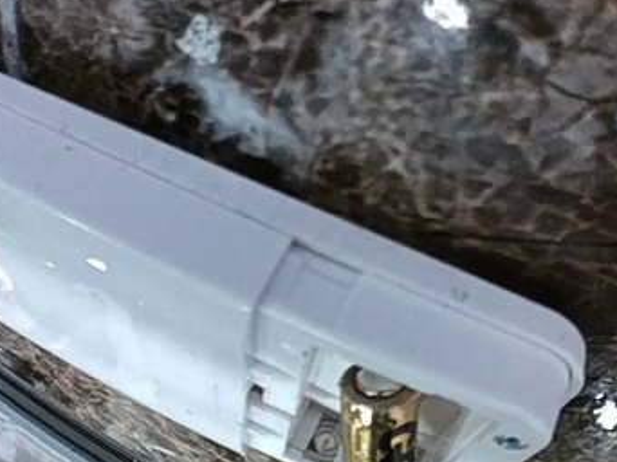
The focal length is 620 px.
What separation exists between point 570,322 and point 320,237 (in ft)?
0.104

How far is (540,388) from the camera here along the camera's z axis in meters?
0.058

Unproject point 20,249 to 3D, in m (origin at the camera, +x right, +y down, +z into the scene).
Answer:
(-0.038, 0.003, 0.075)

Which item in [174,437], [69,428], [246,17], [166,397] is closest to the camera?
[246,17]

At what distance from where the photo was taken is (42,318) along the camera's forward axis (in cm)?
9.0

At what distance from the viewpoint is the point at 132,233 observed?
6.3cm

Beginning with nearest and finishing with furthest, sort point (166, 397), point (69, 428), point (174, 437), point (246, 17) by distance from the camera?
point (246, 17) → point (166, 397) → point (174, 437) → point (69, 428)

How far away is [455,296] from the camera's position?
0.202ft

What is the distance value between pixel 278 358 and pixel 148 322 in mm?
17

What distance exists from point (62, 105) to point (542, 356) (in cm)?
6.1

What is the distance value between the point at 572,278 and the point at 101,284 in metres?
0.054

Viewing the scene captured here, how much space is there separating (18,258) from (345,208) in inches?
1.74

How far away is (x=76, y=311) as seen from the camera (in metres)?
0.081

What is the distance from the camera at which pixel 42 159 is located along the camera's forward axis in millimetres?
66

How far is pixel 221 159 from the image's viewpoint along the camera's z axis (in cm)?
7.5

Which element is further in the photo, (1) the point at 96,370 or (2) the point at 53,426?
(2) the point at 53,426

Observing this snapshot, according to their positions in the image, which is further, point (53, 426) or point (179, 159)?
point (53, 426)

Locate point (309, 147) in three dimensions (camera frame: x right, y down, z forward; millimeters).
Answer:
(0, -9, 67)

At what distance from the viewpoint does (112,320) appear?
77 mm

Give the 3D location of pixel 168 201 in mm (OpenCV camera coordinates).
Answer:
(-15, -3, 64)

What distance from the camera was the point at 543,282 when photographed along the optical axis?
0.066 m

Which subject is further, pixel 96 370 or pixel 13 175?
pixel 96 370
